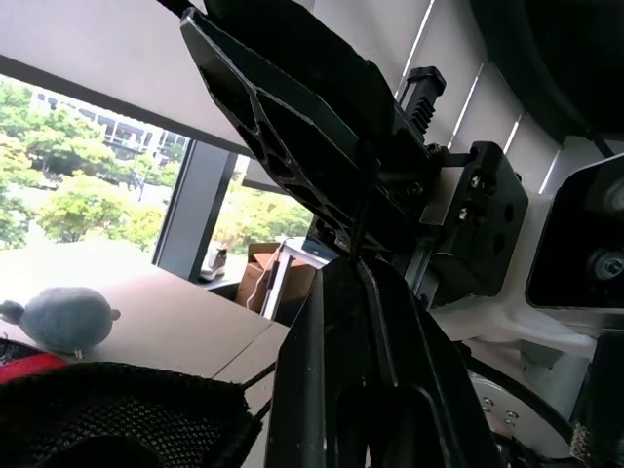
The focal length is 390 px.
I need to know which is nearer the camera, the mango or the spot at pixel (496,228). Can't see any mango.
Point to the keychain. Can't see any keychain.
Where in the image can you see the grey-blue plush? (63,316)
